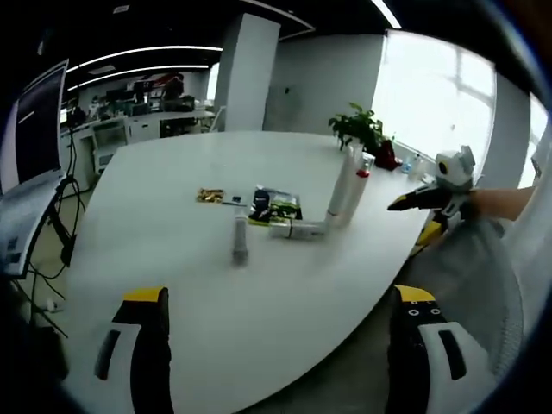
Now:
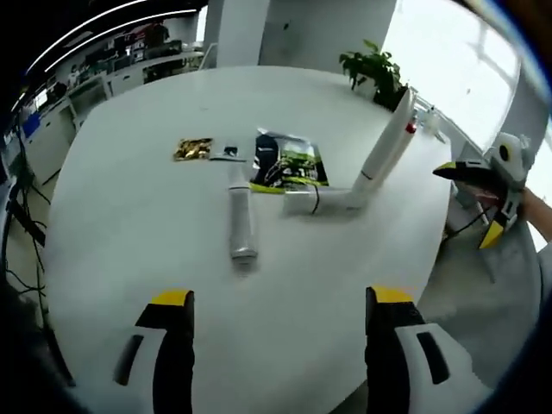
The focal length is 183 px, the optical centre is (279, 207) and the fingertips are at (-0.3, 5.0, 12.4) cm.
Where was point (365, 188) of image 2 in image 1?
[331, 223]
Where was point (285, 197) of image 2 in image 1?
[270, 227]
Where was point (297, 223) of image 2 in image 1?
[278, 243]
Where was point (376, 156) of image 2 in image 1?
[336, 198]
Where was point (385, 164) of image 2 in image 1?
[344, 203]
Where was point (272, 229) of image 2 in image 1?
[261, 247]
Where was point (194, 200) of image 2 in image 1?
[210, 226]
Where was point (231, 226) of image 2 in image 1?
[233, 242]
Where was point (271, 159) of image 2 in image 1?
[263, 205]
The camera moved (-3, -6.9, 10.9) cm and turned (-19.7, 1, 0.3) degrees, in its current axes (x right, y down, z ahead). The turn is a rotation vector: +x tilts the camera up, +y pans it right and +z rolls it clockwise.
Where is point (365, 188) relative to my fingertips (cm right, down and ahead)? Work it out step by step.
Match in image 1: (331, 223)
Lens distortion: too large to triangulate
Depth by eye ~ 27.5 cm
Right of the camera ~ 14.0 cm
Down from the camera ~ -3.1 cm
From the fingertips = (right, down, depth) - fingertips = (14.0, -3.1, 27.5) - (-0.3, 5.0, 12.4) = (14.3, -8.1, 15.1) cm
If I closed now, would that point be between the fingertips? no
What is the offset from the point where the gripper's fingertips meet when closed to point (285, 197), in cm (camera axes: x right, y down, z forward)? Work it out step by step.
Match in image 1: (270, 227)
Lens distortion: small
Corrected for the turn = (270, 227) rotated by (19.7, -1, -0.3) degrees = (266, 163)
Disparity in y = 163 - 197 = -34 px
Pixels from centre = 163 - 207 = -44 px
Depth = (focal length * move down - pixels from centre * move ahead) / disparity = (183 * (-6.9) - (-44) * 10.9) / (-34) = (-1262.7 - (-479.6)) / (-34) = -783.1 / (-34) = 23.0 cm
Right of the camera = (x - centre x) * depth / focal length = (285 - 279) * 23.0 / 183 = 0.8 cm
Down from the camera = (y - centre y) * depth / focal length = (197 - 207) * 23.0 / 183 = -1.3 cm
From the fingertips = (right, down, depth) - fingertips = (0.8, -1.3, 23.0) - (-0.3, 5.0, 12.4) = (1.1, -6.3, 10.6) cm
If I closed now, would that point be between the fingertips? no
